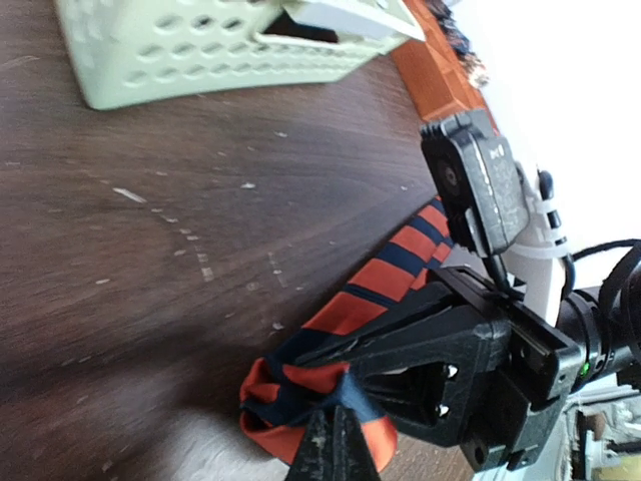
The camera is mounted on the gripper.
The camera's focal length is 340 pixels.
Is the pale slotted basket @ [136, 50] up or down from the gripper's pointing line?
up
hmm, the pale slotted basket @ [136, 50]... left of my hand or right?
left
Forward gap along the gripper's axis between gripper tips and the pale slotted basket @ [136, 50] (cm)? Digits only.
4.5
